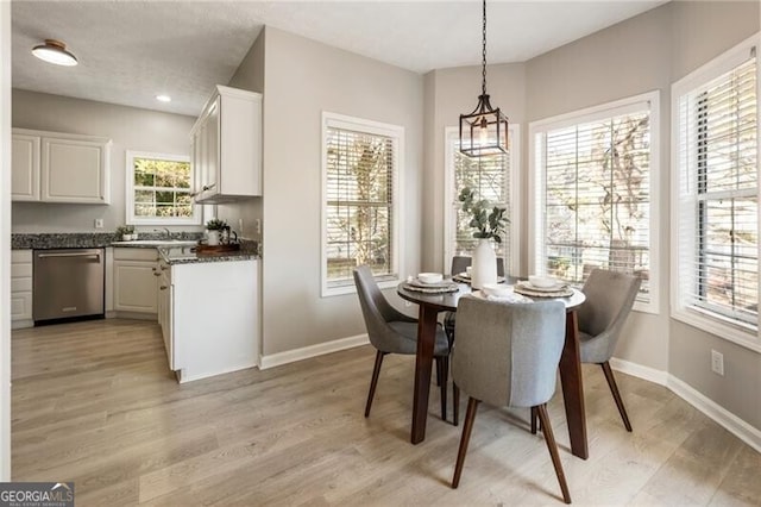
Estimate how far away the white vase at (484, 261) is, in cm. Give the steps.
Edges: (480, 239), (480, 288)
True size: about 30.9 cm
Size in pixels = 288 - 239 = 49 px
Focal length: about 370 px
Distance from the camera = focal length * true size / size in pixels = 370 * 30.9 / 49 = 233.3 cm
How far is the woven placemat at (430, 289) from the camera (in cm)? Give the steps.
Edges: (402, 288), (459, 289)
True size: about 34.1 cm
Size in pixels = sqrt((459 - 402)^2 + (289 - 288)^2) = 57 px
Distance from the camera = focal length * true size / size in pixels = 370 * 34.1 / 57 = 221.4 cm
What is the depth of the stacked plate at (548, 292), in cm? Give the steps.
Edges: (514, 288), (573, 292)
True size: about 34.2 cm
Size in pixels = sqrt((573 - 514)^2 + (292 - 288)^2) = 59 px
Distance from the camera = focal length * true size / size in pixels = 370 * 34.2 / 59 = 214.5 cm
